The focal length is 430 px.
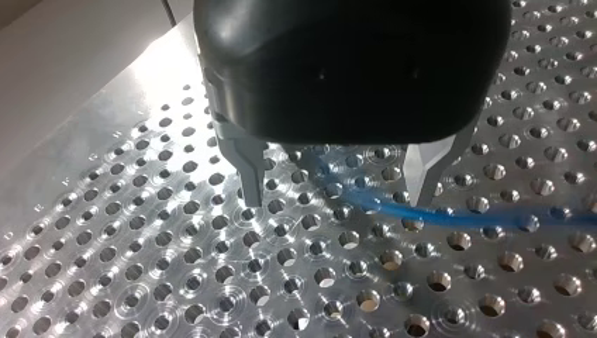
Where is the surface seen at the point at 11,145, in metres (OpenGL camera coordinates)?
(-0.980, 0.123, -1.441)

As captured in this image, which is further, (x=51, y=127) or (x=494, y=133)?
(x=51, y=127)

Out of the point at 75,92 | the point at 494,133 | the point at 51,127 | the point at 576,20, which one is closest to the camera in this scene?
the point at 494,133

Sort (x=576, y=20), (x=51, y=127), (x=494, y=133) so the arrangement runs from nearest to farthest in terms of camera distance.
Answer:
(x=494, y=133) < (x=576, y=20) < (x=51, y=127)

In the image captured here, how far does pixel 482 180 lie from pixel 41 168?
246mm

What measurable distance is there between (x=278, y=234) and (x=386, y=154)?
0.067 metres

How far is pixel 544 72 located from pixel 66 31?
209.0 centimetres

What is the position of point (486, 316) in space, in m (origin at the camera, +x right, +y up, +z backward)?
(0.066, -0.049, -0.156)

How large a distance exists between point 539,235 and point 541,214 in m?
0.010

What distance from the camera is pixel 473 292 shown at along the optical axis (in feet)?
0.532

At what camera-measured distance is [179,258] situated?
0.198 meters

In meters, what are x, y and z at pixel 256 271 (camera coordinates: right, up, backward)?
(-0.020, -0.039, -0.187)

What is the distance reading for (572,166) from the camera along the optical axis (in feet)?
0.610

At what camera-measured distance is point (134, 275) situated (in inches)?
7.84

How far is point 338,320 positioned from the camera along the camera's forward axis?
16.6cm

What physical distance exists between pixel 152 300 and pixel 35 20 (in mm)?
2299

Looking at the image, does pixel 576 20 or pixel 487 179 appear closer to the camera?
pixel 487 179

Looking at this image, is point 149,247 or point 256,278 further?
point 149,247

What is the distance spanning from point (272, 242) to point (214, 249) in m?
0.027

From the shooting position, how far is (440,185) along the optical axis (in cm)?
19.3

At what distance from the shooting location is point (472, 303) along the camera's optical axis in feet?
0.524

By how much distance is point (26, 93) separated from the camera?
1623mm

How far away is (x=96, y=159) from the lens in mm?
252
